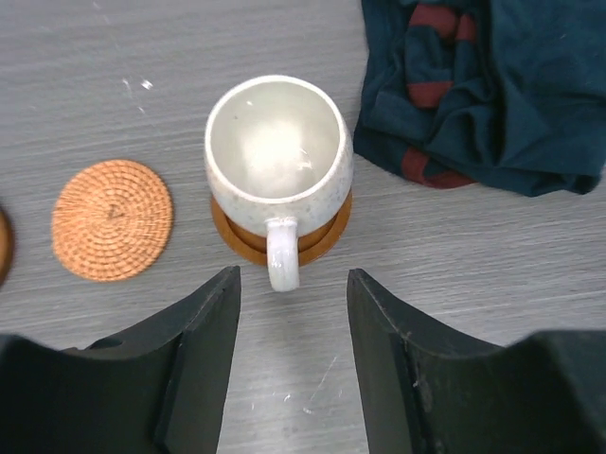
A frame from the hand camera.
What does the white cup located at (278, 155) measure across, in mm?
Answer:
86 millimeters.
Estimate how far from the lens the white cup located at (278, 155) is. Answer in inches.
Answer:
9.0 inches.
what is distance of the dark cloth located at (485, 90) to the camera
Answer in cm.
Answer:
24.3 centimeters.
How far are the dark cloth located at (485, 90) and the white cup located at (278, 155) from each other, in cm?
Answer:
14.3 centimeters.
